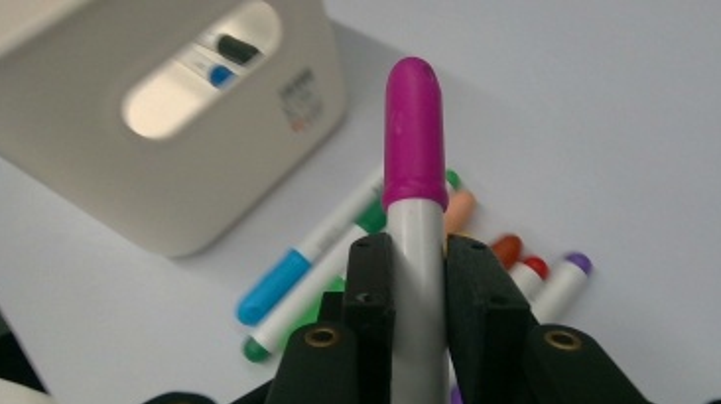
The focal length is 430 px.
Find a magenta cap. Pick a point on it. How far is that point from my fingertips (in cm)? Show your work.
Where the fingertips would meet: at (408, 262), depth ~ 11.2 cm
Magenta cap: at (412, 172), depth ~ 11.6 cm
Forward = object depth - fingertip depth = 11.6 - 11.2 = 0.4 cm
Right of the fingertips ~ 0.2 cm
Down from the fingertips ~ -2.4 cm
Total distance = sqrt(forward**2 + right**2 + down**2) = sqrt(0.4**2 + 0.2**2 + (-2.4)**2) = 2.4 cm
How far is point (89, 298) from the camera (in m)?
0.26
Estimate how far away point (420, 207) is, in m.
0.11
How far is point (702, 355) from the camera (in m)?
0.19
